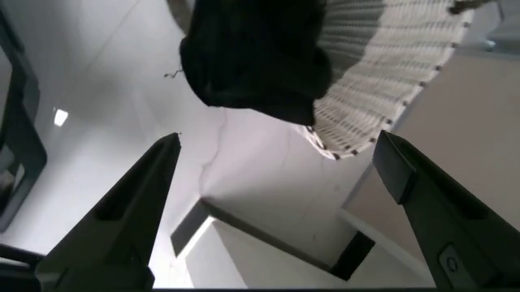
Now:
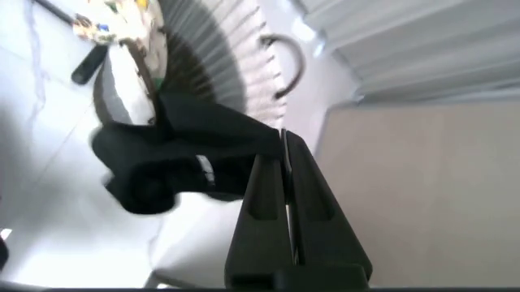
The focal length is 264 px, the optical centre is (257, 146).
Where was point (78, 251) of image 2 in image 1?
[128, 158]
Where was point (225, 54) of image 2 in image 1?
out of view
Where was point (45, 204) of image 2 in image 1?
[96, 98]
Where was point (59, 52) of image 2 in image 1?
out of view
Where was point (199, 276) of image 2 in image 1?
[247, 212]
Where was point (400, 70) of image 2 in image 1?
out of view
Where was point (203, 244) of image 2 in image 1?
[259, 181]
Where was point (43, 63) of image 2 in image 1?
out of view
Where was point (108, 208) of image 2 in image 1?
[165, 118]
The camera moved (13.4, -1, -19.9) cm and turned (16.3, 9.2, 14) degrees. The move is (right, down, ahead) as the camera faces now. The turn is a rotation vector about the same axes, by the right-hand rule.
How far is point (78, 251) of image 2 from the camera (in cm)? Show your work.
In image 1: (128, 158)
Lens distortion: small
Without the rotation = (128, 158) rotated by (-16.3, -9.2, -14) degrees = (76, 285)
Shift in y = 285 - 251 = 34 px
Pixels from centre = 285 - 146 = 139 px
Depth = (focal length × move down - pixels from centre × move ahead) / shift = (264 × (-1) - 139 × (-19.9)) / 34 = (-264 - (-2766.1)) / 34 = 2502.1 / 34 = 73.6 cm
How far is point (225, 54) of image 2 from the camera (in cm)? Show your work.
In image 1: out of view, so can't triangulate
Depth by eye ≈ 72.1 cm
